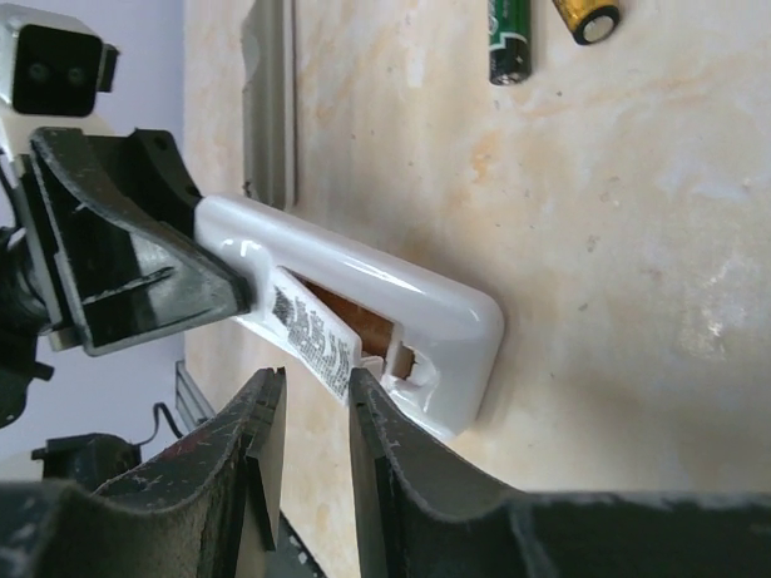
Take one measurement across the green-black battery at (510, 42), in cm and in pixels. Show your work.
True span ≈ 1.1 cm
Opposite edges: (488, 42), (530, 42)
Span in pixels = 530 - 488 = 42 px
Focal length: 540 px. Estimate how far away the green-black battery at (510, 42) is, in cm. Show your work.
Depth = focal length * true span / span in pixels = 540 * 1.1 / 42 = 14.1 cm
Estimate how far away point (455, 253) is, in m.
0.181
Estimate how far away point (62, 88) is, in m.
0.256
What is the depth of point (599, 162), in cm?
12.8
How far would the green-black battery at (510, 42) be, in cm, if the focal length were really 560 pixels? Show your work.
Depth = focal length * true span / span in pixels = 560 * 1.1 / 42 = 14.7 cm
